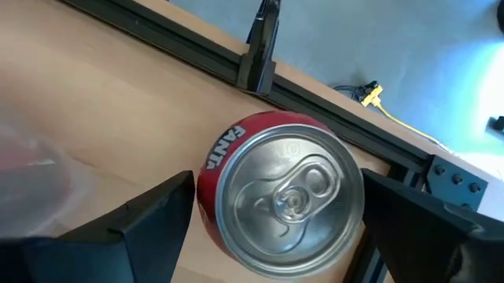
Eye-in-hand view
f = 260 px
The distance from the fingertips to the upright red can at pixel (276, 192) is 2.2 centimeters.
